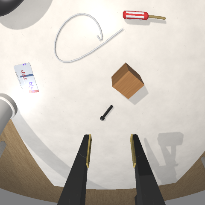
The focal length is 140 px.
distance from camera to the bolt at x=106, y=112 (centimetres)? Maybe 37.9 centimeters.
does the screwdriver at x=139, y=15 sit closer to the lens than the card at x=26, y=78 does Yes
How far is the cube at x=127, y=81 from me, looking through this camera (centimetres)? Its depth is about 27.8 centimeters.
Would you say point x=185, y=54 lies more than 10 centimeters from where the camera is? Yes
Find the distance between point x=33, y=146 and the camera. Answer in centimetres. Maybe 50.7 centimeters.
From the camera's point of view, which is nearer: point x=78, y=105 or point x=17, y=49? That would be point x=17, y=49.
